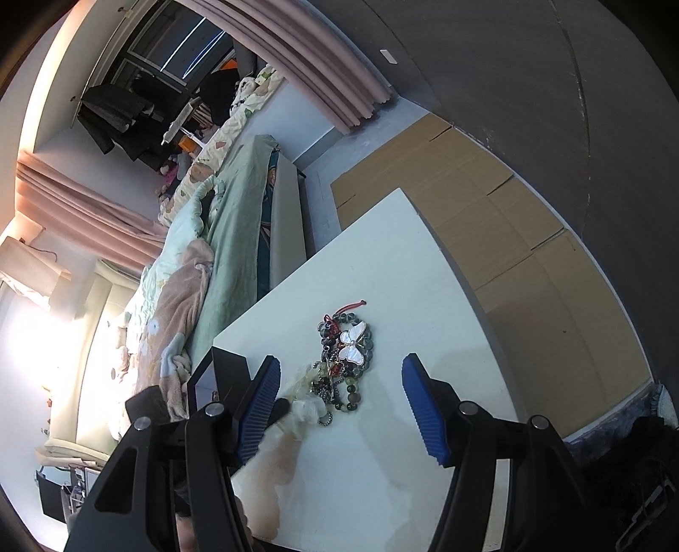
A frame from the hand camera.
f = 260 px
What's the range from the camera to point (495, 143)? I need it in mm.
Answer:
642
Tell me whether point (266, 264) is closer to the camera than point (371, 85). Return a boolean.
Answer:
True
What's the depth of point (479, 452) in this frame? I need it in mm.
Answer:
55
